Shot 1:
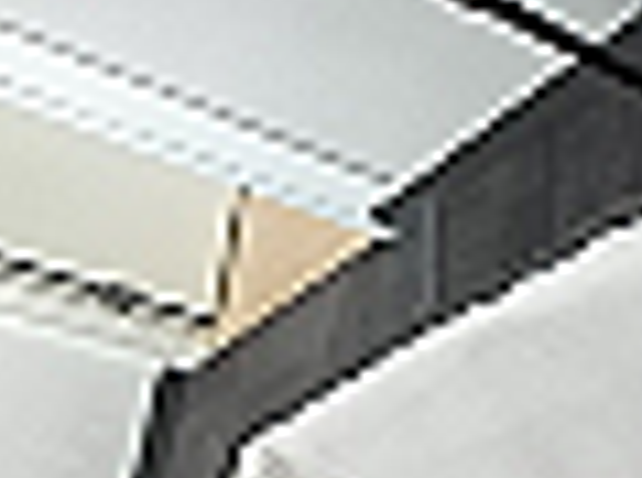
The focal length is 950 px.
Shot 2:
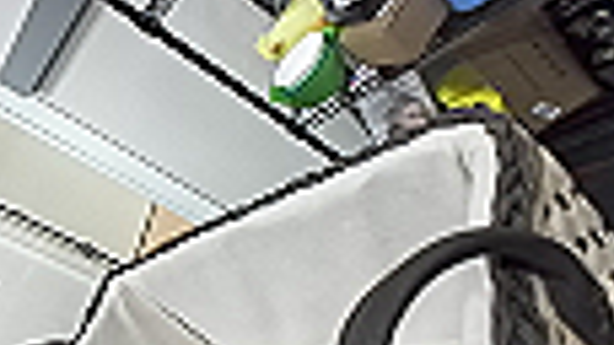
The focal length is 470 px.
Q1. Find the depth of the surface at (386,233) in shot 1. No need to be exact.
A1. It's roughly 8 ft from the lens.

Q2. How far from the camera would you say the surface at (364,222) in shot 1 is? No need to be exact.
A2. Looks like 7 ft.

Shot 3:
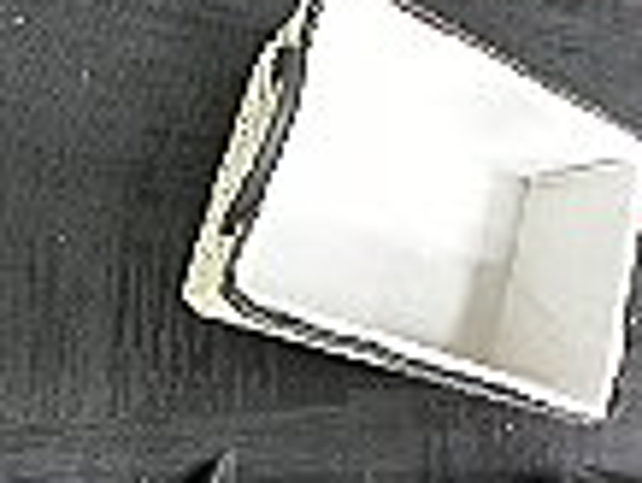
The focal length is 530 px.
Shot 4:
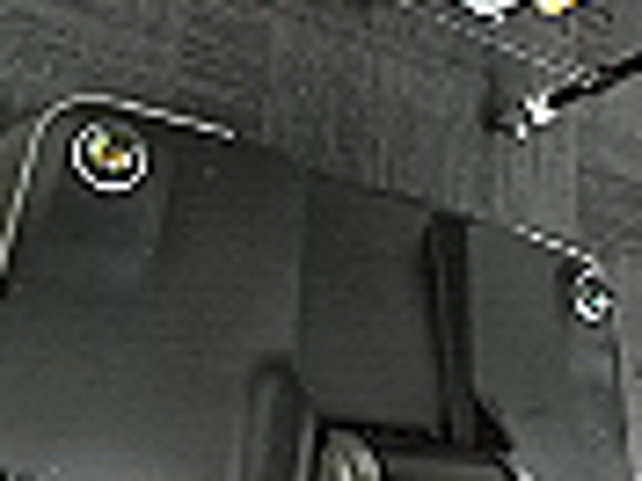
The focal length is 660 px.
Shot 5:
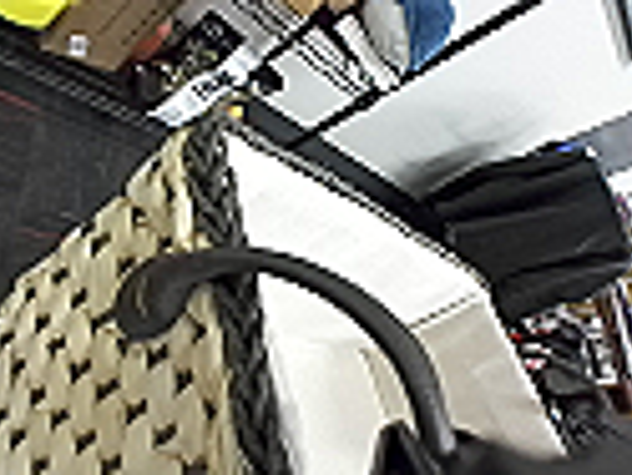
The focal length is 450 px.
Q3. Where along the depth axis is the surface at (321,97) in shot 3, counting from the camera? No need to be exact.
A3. 2 ft or so.

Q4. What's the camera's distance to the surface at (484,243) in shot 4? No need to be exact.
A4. It's about 2 ft away.

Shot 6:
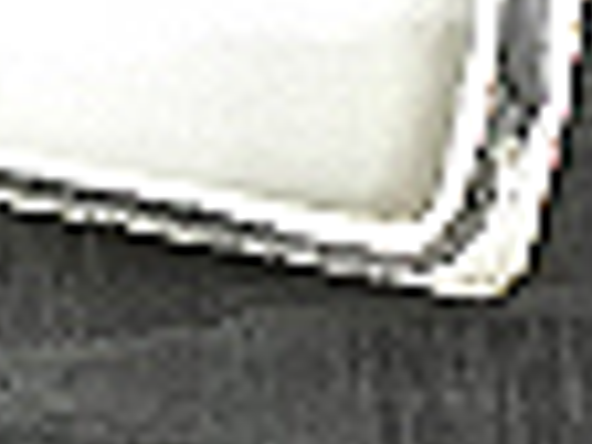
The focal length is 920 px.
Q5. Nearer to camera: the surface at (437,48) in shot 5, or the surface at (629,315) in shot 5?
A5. The surface at (437,48) in shot 5 is closer to the camera.

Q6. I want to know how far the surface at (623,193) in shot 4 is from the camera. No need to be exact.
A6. Looks like 4 ft.

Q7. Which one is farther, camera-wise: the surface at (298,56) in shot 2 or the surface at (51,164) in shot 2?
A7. That would be the surface at (51,164) in shot 2.

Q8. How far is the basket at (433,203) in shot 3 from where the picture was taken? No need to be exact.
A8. That's 2 ft.

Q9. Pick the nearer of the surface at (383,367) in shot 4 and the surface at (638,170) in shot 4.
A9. The surface at (383,367) in shot 4 is in front.

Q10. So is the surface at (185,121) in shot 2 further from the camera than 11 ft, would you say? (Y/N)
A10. N.

